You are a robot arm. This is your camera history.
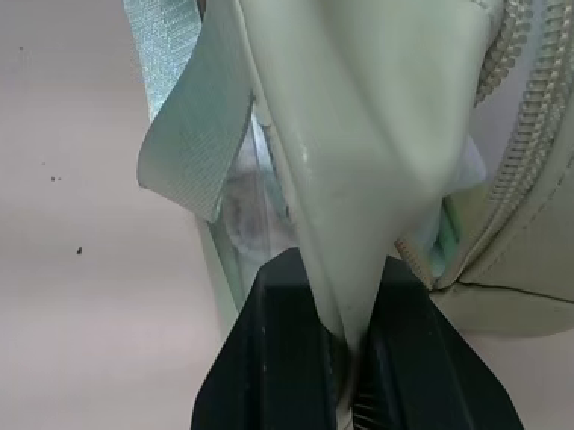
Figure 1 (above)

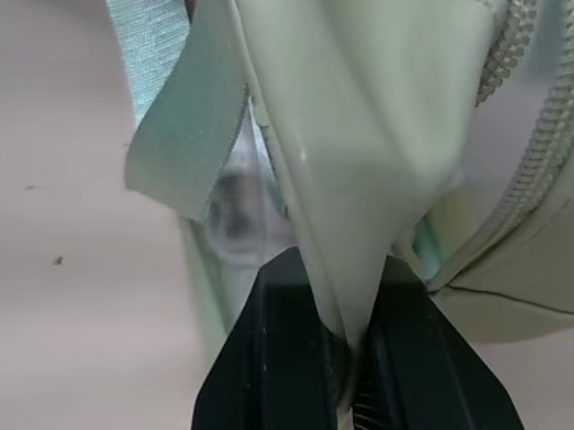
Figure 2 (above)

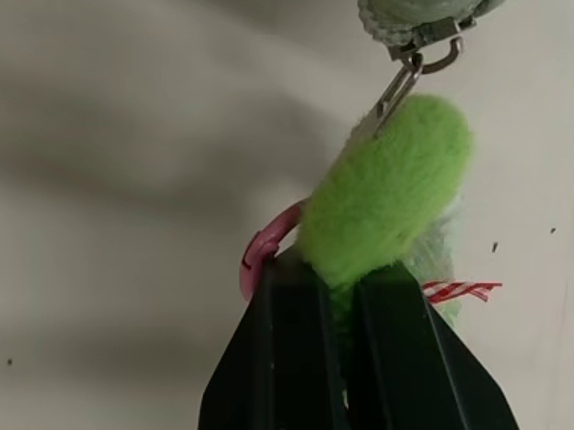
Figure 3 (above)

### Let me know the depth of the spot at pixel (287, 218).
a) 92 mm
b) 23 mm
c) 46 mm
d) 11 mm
a

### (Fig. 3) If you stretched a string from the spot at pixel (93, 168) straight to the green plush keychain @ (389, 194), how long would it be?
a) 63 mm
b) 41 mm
a

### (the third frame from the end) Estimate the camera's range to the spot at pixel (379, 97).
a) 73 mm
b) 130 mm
a

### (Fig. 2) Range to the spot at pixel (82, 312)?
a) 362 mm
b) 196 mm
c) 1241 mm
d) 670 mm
b

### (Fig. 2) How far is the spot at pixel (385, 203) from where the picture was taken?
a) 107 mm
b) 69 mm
b

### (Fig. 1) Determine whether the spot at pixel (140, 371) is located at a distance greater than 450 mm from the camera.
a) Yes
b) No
b

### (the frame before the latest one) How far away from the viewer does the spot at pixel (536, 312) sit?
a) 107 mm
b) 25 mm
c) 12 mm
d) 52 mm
a

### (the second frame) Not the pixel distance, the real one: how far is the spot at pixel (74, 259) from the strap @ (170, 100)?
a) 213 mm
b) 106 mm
b

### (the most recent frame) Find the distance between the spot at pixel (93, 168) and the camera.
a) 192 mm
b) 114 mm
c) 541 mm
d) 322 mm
b

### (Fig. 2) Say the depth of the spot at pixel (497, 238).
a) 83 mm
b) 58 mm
a

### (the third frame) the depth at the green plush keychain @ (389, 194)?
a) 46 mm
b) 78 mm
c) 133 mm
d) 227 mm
b

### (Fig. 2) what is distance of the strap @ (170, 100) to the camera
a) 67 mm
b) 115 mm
b

